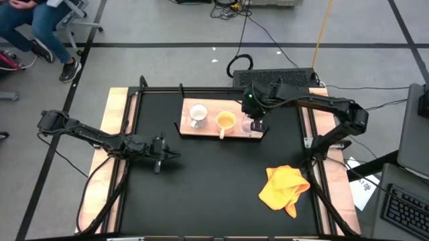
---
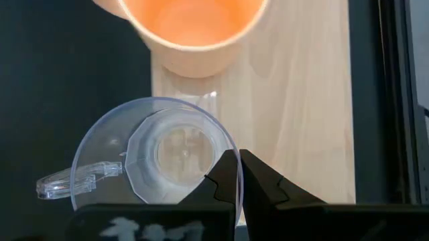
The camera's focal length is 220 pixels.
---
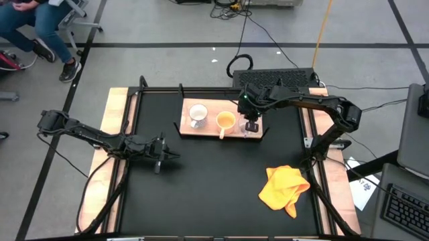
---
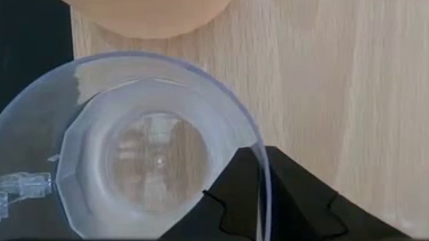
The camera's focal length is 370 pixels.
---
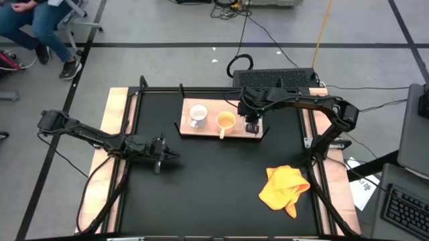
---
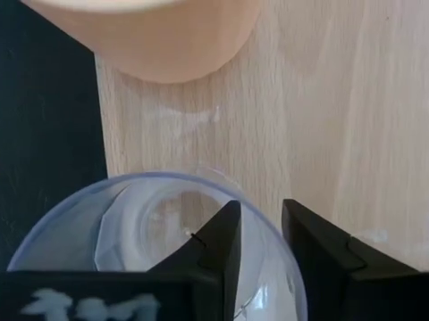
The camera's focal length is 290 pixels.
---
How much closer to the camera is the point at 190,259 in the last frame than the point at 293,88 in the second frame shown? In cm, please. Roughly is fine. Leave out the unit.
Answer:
16
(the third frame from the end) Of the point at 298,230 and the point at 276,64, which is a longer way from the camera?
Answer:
point at 276,64
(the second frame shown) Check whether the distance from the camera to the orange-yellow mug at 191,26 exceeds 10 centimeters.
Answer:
yes
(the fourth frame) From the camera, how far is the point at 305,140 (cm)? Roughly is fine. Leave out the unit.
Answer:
17
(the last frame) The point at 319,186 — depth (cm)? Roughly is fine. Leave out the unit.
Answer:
16
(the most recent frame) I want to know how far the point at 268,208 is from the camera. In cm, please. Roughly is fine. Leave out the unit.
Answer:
15
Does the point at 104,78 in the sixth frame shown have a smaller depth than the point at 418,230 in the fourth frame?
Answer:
yes
